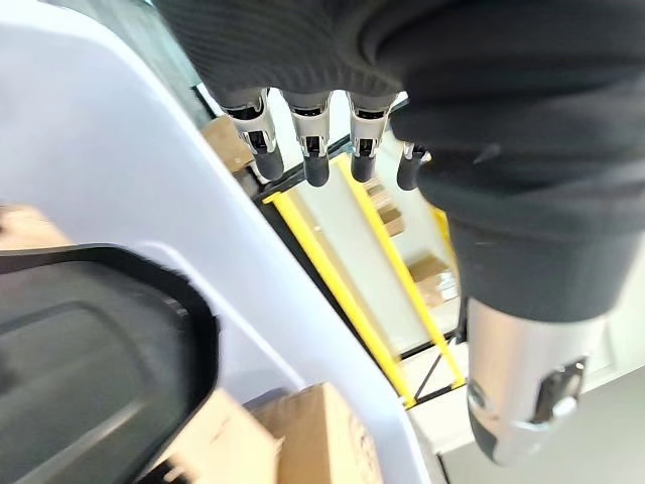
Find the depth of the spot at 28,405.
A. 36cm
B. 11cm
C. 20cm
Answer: B. 11cm
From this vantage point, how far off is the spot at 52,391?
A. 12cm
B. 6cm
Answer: A. 12cm
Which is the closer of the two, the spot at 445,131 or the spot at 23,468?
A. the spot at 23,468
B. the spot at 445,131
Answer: B. the spot at 445,131
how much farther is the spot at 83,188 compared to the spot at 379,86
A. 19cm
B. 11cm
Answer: B. 11cm
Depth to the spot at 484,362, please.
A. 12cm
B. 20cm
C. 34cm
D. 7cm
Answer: D. 7cm
